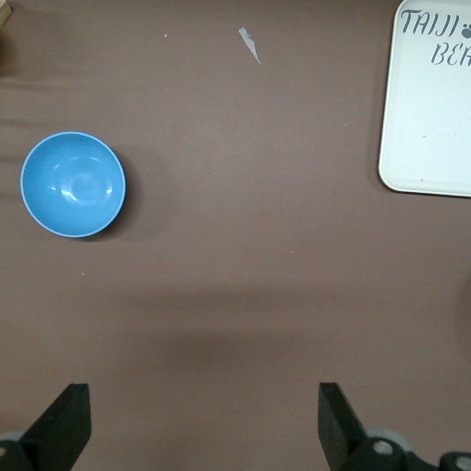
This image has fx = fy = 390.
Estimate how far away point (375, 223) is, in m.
0.553
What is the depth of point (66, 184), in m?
0.534
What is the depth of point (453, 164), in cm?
54.5
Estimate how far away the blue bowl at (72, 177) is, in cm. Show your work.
Real size ≈ 13.2 cm
Opposite edges: (20, 184), (125, 184)
Apparent size = 125 - 20 = 105 px
Depth = focal length · real size / apparent size = 390 · 13.2 / 105 = 49.0 cm
